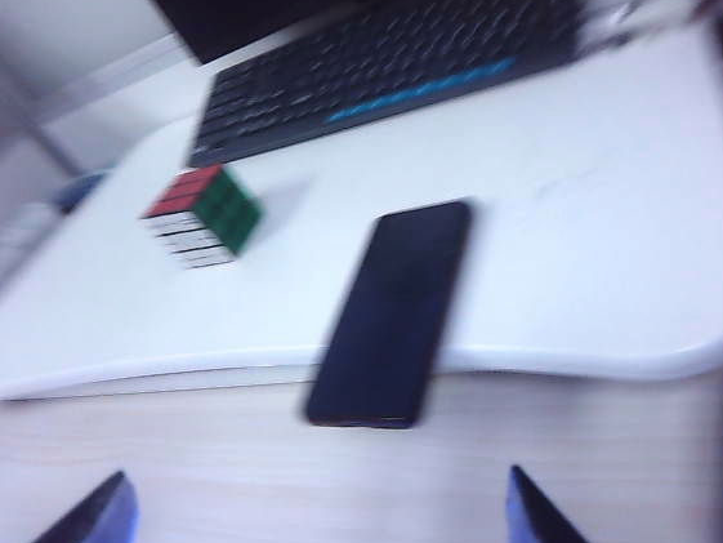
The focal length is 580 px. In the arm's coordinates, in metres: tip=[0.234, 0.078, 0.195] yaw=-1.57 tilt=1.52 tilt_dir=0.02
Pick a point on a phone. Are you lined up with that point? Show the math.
Phone: at (391, 312)
Spot straight below the gripper: below the picture
Error right in the picture: about -0.049 m
Error up in the picture: about 0.186 m
Picture right, in the arm's axes = (cos(yaw), sin(yaw)) = (cos(-1.57), sin(-1.57)) = (0.001, -1.000)
Picture up, in the arm's axes = (-sin(yaw), cos(yaw)) = (1.000, 0.001)
Move = error right * picture right + error up * picture up = -0.049 * (0.001, -1.000) + 0.186 * (1.000, 0.001) = (0.186, 0.049) m
Target = tip + move = (0.234, 0.078) + (0.186, 0.049) = (0.420, 0.127) m
Length of the move = sqrt(0.186^2 + 0.049^2) = 0.192 m
Lined up (within 0.02 m)? 0.192 >= 0.02, so no
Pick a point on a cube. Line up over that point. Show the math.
Cube: at (205, 214)
Spot straight below the gripper: below the picture
Error right in the picture: about -0.184 m
Error up in the picture: about 0.323 m
Picture right, in the arm's axes = (cos(yaw), sin(yaw)) = (cos(-1.57), sin(-1.57)) = (0.001, -1.000)
Picture up, in the arm's axes = (-sin(yaw), cos(yaw)) = (1.000, 0.001)
Move = error right * picture right + error up * picture up = -0.184 * (0.001, -1.000) + 0.323 * (1.000, 0.001) = (0.323, 0.184) m
Target = tip + move = (0.234, 0.078) + (0.323, 0.184) = (0.557, 0.262) m
Length of the move = sqrt(0.323^2 + 0.184^2) = 0.372 m
Lined up before the move (within 0.02 m)? 0.372 >= 0.02, so no
